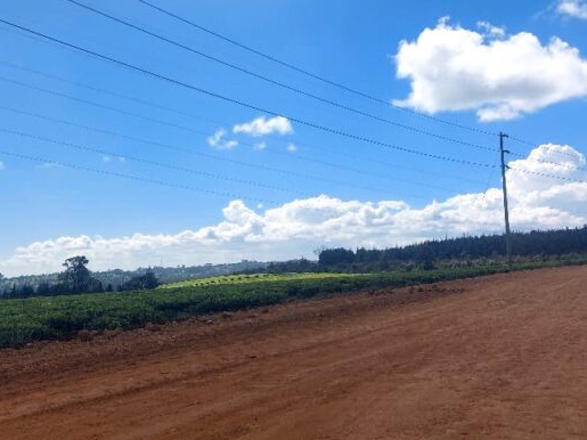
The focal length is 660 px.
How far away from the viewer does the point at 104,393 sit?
38.6ft

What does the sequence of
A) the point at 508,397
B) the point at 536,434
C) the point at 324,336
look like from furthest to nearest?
the point at 324,336
the point at 508,397
the point at 536,434

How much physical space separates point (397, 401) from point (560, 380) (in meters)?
3.35

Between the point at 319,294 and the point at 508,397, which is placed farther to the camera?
the point at 319,294

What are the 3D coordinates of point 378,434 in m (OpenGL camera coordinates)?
(1.14, -2.89, -9.03)

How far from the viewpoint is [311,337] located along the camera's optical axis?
18.7 metres

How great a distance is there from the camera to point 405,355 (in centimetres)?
1526

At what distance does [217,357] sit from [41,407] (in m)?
5.45

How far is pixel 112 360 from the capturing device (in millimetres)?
15344

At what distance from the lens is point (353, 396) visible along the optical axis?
11.3 meters

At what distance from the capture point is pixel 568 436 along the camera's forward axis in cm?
896

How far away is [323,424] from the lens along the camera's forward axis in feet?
31.3

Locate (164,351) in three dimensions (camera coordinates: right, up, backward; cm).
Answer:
(-329, -337, -1667)

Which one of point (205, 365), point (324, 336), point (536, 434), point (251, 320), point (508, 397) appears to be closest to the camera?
point (536, 434)

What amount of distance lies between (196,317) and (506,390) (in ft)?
47.1

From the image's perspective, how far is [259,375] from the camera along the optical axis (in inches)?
523

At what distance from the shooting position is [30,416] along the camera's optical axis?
10.2m

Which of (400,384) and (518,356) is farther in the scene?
(518,356)

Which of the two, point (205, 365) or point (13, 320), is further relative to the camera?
point (13, 320)

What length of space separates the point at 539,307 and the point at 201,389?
51.9 ft

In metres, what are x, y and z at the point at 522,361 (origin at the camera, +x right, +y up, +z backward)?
(4.68, -2.92, -14.05)

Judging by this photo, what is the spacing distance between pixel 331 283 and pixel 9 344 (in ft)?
77.5

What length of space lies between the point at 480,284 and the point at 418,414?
29.1 m
